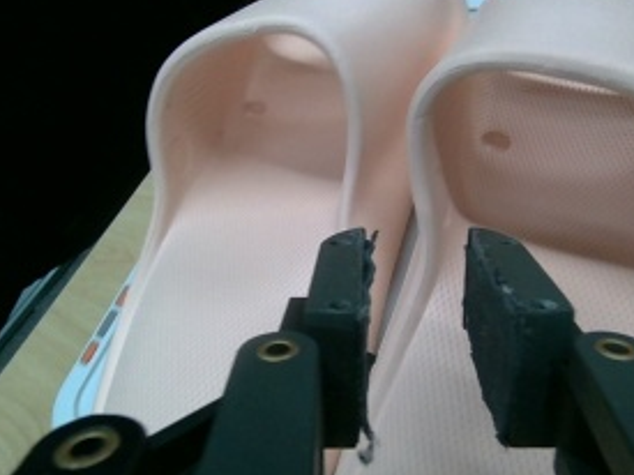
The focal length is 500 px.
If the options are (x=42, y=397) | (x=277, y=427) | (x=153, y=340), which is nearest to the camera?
(x=277, y=427)

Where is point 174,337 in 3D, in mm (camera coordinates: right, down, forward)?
(-49, 35, 182)

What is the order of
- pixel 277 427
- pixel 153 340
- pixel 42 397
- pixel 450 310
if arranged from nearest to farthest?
pixel 277 427
pixel 450 310
pixel 153 340
pixel 42 397

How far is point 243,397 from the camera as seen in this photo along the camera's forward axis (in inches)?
2.55

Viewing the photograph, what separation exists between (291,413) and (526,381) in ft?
0.127

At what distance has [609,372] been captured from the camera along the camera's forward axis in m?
0.064

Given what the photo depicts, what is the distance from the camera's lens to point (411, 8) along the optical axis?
183mm

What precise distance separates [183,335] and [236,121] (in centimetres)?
10.0

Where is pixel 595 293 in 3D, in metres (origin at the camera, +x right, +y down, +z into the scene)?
(0.086, 0.017, 0.145)

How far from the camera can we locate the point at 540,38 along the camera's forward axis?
0.116 metres

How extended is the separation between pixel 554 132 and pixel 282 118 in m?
0.117

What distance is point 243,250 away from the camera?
0.630 ft

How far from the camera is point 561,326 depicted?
73 mm

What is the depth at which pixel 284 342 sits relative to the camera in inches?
2.96

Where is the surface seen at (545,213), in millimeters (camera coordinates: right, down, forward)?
(78, -8, 163)

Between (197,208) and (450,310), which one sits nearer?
(450,310)

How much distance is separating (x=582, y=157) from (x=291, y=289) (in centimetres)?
10.9

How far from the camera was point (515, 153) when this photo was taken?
171mm

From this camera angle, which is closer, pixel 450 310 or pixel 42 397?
pixel 450 310

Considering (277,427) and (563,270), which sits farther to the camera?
(563,270)

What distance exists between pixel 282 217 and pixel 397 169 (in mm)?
48

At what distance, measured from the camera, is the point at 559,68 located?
10.9 centimetres

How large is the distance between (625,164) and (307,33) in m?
0.109
